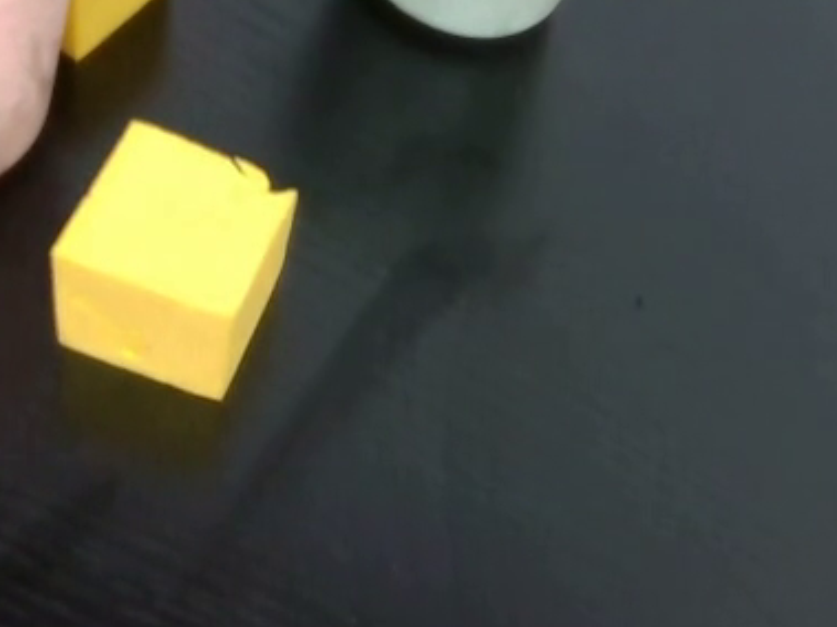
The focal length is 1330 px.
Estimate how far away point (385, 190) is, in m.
0.342
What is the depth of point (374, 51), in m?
0.362
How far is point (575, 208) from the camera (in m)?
0.360
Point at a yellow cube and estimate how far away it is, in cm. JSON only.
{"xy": [171, 252], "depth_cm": 27.1}
